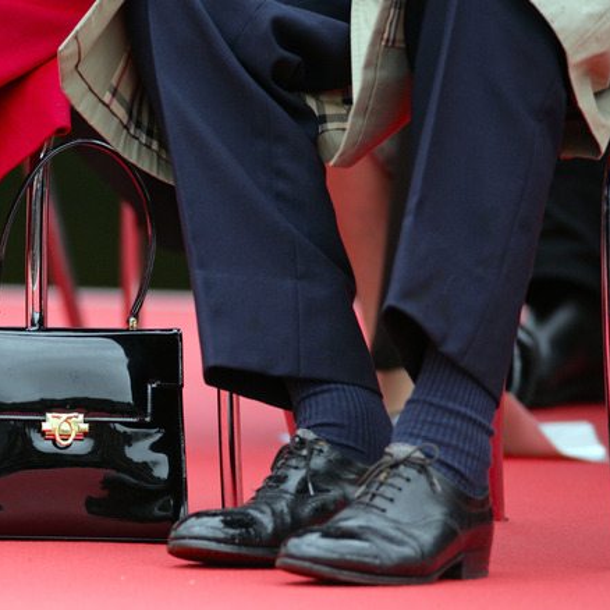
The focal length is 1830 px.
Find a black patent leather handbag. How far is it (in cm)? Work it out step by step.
Position in the image: (60, 422)
Opposite edges: (21, 536), (138, 174)
Size in the image = sqrt((138 - 21)^2 + (536 - 174)^2) = 380 px
Real size: about 39.0 cm
Depth = focal length * real size / size in the image = 1830 * 39.0 / 380 = 187.8 cm
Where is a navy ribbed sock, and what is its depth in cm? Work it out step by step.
Position in the image: (451, 421)
Opposite edges: (425, 353), (478, 495)
Size in the image = sqrt((478 - 425)^2 + (495 - 353)^2) = 152 px
Real size: about 13.6 cm
Depth = focal length * real size / size in the image = 1830 * 13.6 / 152 = 163.7 cm
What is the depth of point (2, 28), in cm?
202.9
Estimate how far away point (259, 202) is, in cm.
176.3
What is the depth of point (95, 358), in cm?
189.0
